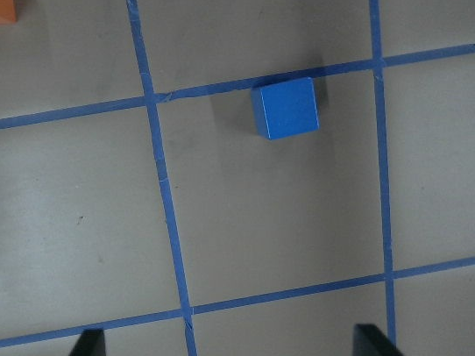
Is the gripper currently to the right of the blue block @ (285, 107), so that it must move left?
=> no
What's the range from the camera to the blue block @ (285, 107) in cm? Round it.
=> 38 centimetres
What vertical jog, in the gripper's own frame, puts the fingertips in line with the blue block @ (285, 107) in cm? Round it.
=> 11 centimetres up
